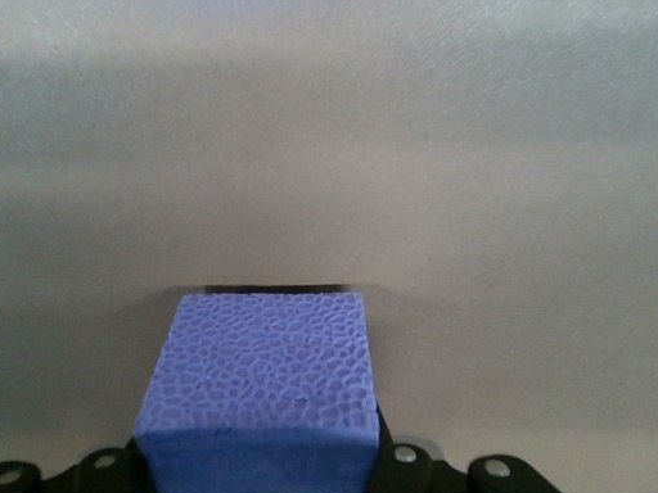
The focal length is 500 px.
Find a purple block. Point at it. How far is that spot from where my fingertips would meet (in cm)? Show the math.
Where the fingertips would meet: at (269, 406), depth ≈ 16.4 cm
Purple block: at (257, 429), depth ≈ 11.4 cm
Forward = object depth − fingertip depth = 11.4 − 16.4 = -5.0 cm
Right of the fingertips ≈ 0.1 cm
Down from the fingertips ≈ -1.3 cm
Straight-line distance = √(forward² + right² + down²) = √((-5.0)² + 0.1² + (-1.3)²) = 5.2 cm
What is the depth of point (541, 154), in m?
0.157
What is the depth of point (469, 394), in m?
0.187
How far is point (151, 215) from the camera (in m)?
0.168
